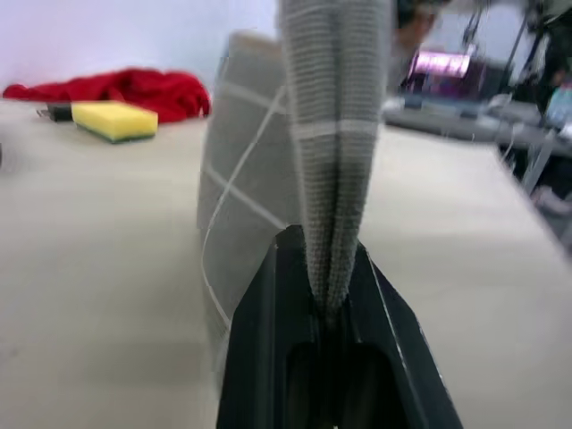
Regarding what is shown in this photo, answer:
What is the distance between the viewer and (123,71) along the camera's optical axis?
1.827 feet

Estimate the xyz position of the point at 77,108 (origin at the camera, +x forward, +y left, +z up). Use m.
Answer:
(0.424, 0.254, 0.131)

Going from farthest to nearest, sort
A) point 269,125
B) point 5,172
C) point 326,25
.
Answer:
point 5,172 > point 269,125 > point 326,25

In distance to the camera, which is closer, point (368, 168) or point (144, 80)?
point (368, 168)

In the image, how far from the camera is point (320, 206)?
2.36 inches

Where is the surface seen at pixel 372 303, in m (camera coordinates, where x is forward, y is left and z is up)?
(0.062, -0.015, -0.015)

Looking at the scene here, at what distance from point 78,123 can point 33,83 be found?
0.827ft

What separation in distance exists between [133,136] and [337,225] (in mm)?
425

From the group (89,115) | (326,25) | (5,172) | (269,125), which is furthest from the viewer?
(89,115)

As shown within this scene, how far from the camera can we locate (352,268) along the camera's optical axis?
0.068m

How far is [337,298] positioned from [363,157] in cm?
2.5

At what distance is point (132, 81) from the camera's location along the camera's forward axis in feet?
1.814

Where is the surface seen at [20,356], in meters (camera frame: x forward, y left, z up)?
(0.135, 0.103, -0.055)

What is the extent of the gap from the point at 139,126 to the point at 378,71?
413mm

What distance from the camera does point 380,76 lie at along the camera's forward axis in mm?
61

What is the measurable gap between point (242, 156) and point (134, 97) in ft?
1.598

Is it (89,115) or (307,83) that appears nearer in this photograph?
(307,83)

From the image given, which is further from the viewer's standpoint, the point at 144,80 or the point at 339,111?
the point at 144,80

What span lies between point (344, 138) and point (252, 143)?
81 millimetres

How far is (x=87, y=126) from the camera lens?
424 millimetres

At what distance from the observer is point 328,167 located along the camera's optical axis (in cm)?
5.9

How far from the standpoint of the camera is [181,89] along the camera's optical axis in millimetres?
559

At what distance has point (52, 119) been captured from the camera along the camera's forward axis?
0.488 m
